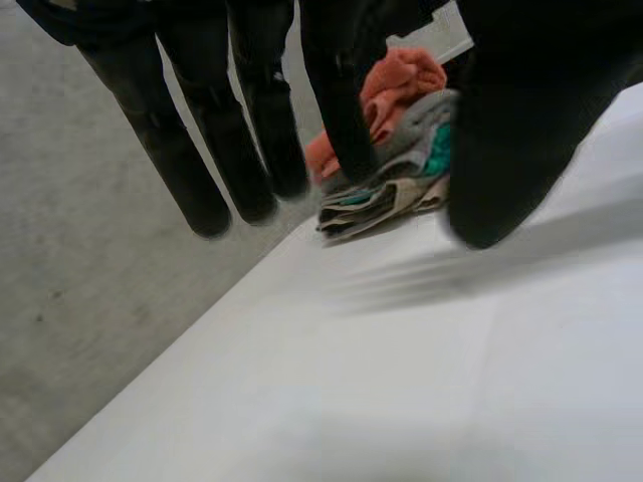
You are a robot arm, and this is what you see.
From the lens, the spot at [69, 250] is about 577mm away.
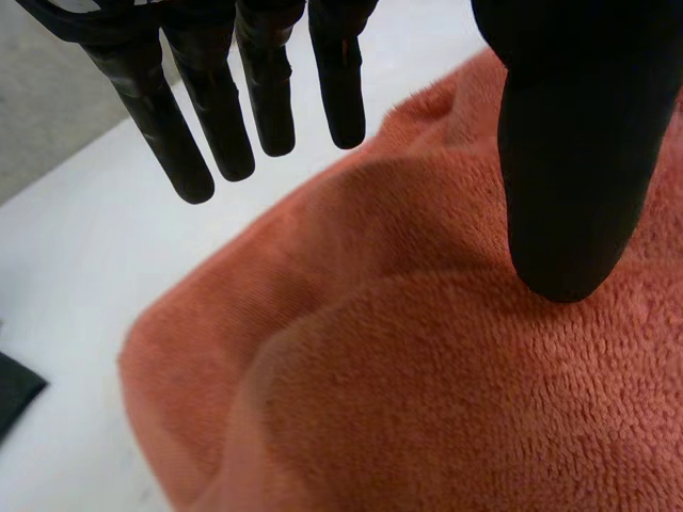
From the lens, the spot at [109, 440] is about 209mm away.
